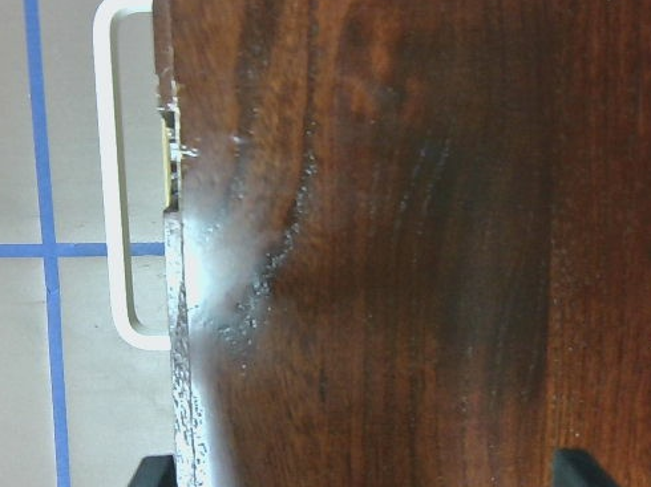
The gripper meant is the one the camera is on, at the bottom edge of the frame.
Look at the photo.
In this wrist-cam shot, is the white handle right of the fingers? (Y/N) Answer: N.
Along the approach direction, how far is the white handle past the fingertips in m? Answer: Roughly 0.132 m ahead of the tips.
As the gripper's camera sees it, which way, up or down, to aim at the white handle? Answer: Should be up.
